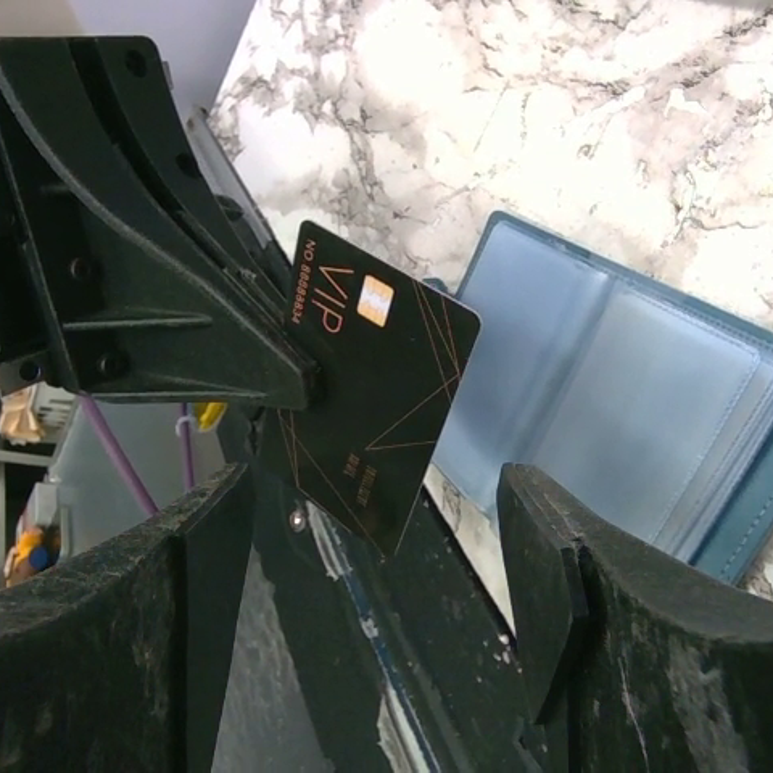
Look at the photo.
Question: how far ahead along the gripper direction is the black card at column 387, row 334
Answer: 38 millimetres

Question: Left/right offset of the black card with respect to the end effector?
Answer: 2 millimetres right

